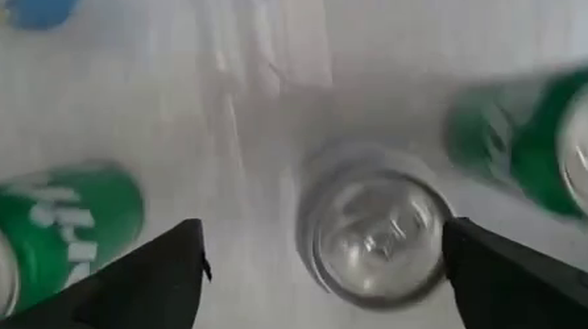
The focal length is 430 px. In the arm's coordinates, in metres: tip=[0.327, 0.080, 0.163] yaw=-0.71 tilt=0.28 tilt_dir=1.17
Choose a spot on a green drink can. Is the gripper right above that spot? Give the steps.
Green drink can: pixel (8, 240)
Going straight down, the gripper lands at: (326, 165)
Offset right in the image ≈ -0.126 m
Offset up in the image ≈ -0.019 m
Image right, in the arm's axes = (cos(yaw), sin(yaw)) = (cos(-0.71), sin(-0.71)) = (0.758, -0.652)
Image up, in the arm's axes = (-sin(yaw), cos(yaw)) = (0.652, 0.758)
Move = offset right · image right + offset up · image up = -0.126 · (0.758, -0.652) + (-0.019) · (0.652, 0.758) = (-0.108, 0.068) m
New position = tip + move = (0.327, 0.080) + (-0.108, 0.068) = (0.219, 0.148) m
Length of the move = √((-0.108)² + 0.068²) = 0.128 m
Lined up (within 0.02 m)? 0.128 ≥ 0.02, so no
